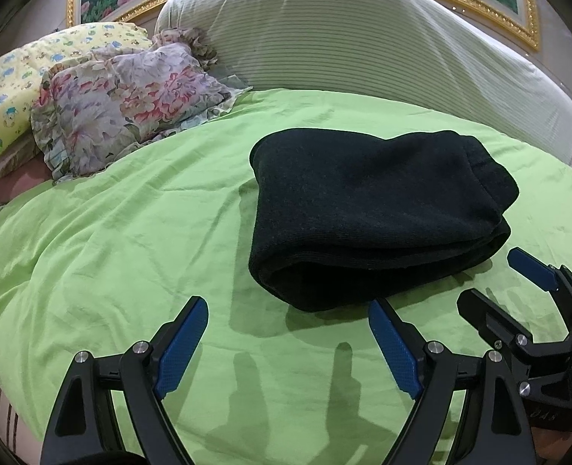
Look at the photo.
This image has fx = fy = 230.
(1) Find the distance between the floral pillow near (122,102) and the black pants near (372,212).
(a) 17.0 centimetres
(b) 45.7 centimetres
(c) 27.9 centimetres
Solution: (b) 45.7 centimetres
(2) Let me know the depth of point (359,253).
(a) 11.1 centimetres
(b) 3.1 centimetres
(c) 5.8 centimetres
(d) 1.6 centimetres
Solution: (a) 11.1 centimetres
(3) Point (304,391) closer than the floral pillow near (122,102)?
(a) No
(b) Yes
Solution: (b) Yes
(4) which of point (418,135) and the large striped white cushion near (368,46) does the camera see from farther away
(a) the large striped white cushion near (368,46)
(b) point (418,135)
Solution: (a) the large striped white cushion near (368,46)
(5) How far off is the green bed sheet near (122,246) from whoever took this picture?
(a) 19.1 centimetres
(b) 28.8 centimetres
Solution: (a) 19.1 centimetres
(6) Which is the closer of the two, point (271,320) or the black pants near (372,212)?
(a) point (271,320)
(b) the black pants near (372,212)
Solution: (b) the black pants near (372,212)
